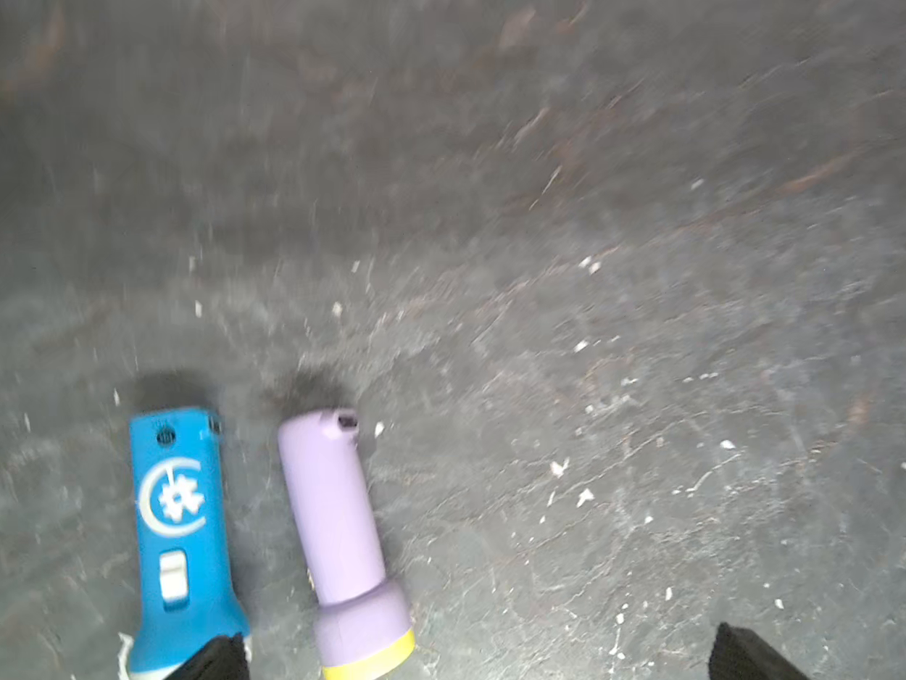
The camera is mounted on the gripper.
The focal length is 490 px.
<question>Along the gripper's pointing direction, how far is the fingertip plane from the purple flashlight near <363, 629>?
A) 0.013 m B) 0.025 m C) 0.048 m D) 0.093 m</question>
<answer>D) 0.093 m</answer>
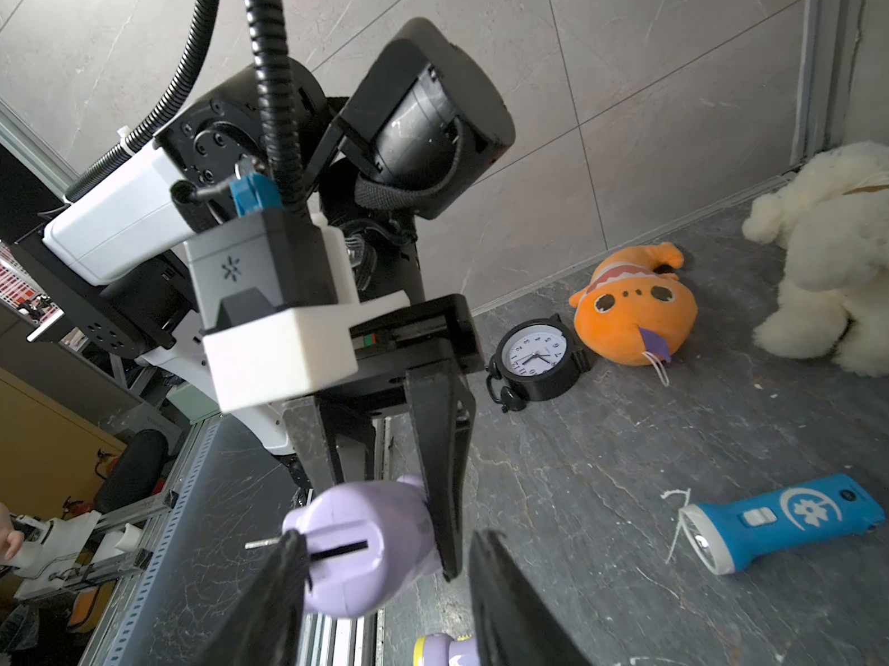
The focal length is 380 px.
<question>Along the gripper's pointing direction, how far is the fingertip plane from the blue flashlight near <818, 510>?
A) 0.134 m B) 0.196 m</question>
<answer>A) 0.134 m</answer>
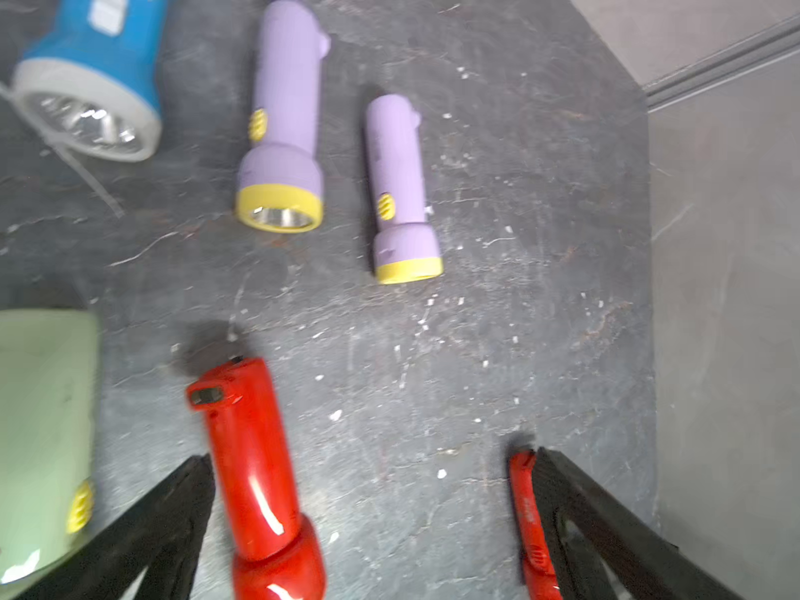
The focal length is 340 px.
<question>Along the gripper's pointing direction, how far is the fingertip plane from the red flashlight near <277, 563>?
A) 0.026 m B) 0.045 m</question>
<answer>A) 0.026 m</answer>
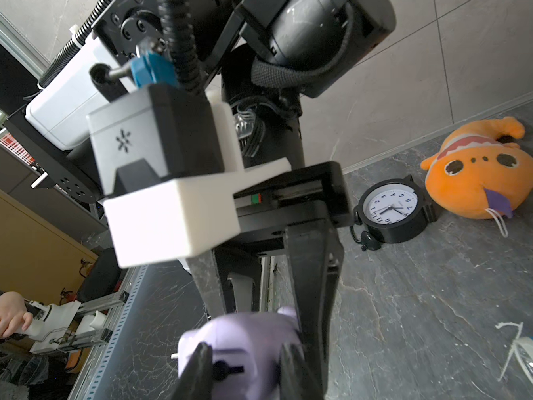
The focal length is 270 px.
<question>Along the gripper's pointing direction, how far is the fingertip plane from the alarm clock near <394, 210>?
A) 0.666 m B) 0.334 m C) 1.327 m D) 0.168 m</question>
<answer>B) 0.334 m</answer>
